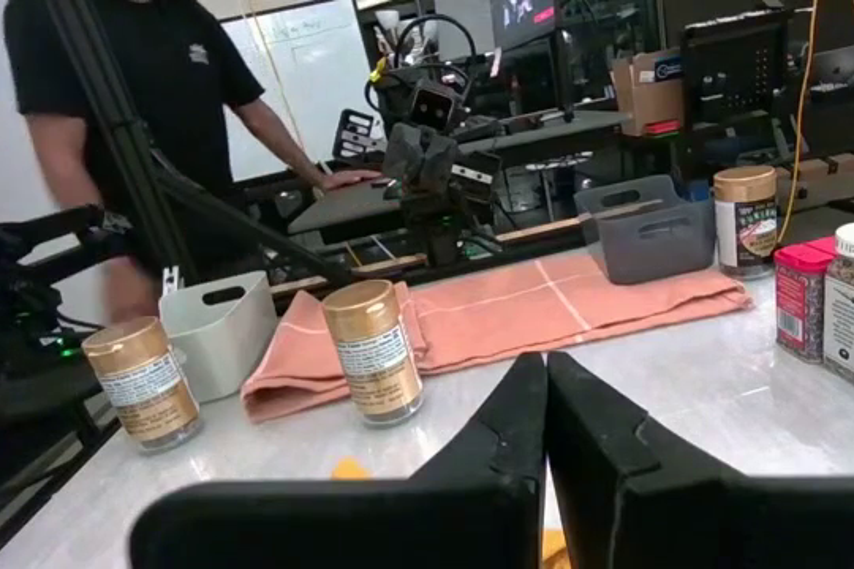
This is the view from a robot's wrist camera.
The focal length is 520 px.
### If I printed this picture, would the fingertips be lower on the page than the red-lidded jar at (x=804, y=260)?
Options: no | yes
yes

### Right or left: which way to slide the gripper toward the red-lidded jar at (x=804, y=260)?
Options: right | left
right

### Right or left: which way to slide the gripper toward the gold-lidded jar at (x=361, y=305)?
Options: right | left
left

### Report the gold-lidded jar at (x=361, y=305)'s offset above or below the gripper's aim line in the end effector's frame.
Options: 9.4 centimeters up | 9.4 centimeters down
9.4 centimeters down

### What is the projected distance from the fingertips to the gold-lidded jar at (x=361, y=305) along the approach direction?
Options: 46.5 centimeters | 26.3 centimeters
26.3 centimeters

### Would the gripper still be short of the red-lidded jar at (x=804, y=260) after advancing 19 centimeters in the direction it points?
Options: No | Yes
Yes

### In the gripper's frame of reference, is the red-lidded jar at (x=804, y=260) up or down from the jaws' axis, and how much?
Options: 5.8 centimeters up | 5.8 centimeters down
5.8 centimeters down

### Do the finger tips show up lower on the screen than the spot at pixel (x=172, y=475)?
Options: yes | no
no

